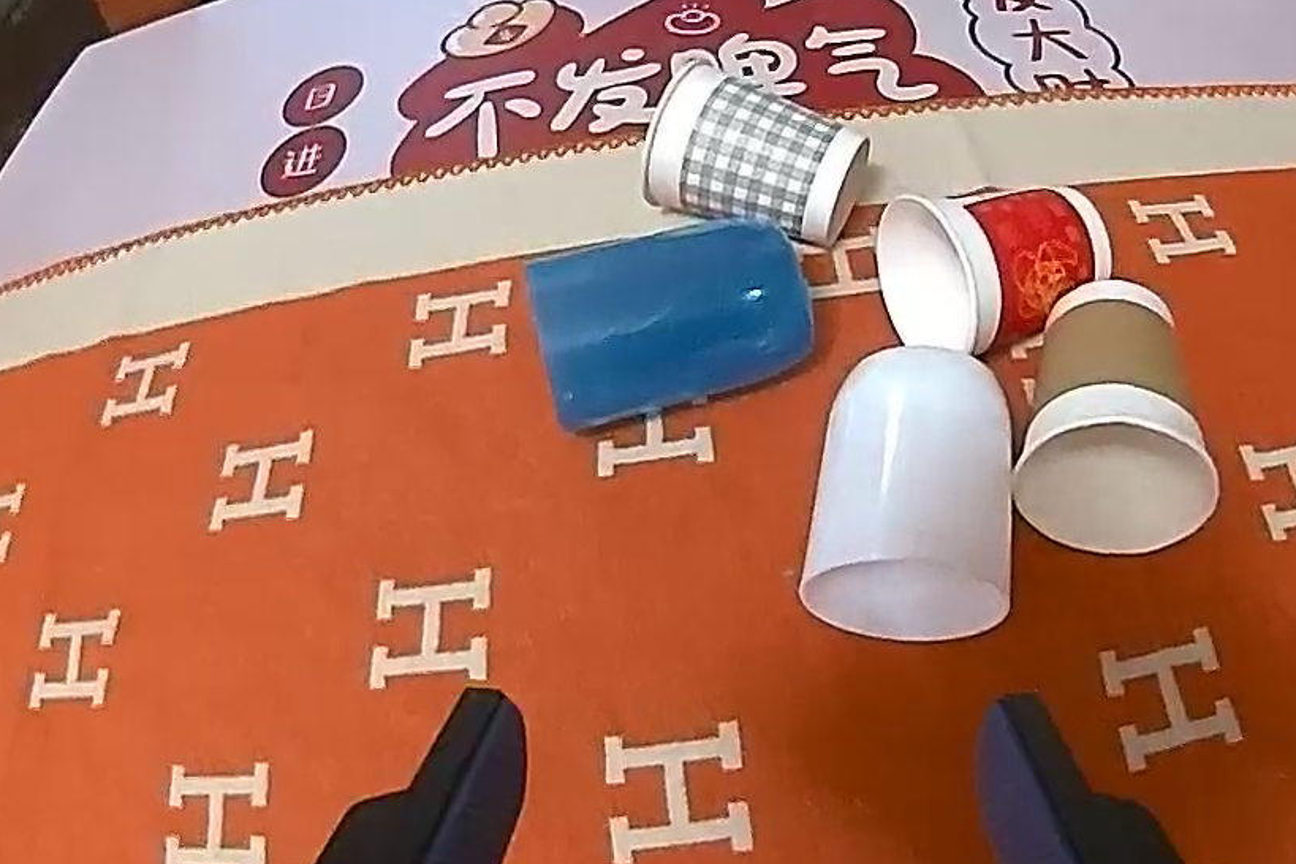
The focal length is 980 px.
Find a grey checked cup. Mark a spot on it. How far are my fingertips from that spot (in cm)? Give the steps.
Where the fingertips would meet: at (756, 706), depth ≈ 13.1 cm
Grey checked cup: at (752, 157), depth ≈ 40.8 cm
Forward = object depth - fingertip depth = 40.8 - 13.1 = 27.7 cm
Right of the fingertips ≈ -0.2 cm
Down from the fingertips ≈ -16.2 cm
Distance = sqrt(forward^2 + right^2 + down^2) = sqrt(27.7^2 + (-0.2)^2 + (-16.2)^2) = 32.1 cm
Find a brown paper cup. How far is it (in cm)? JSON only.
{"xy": [1113, 426], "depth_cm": 32.3}
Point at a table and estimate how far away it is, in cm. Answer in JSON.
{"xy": [146, 655], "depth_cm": 34.5}
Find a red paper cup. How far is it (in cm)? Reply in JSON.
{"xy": [994, 268], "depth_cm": 35.5}
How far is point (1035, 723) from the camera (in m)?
0.113
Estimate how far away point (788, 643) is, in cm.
34.2
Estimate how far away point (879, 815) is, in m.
0.306
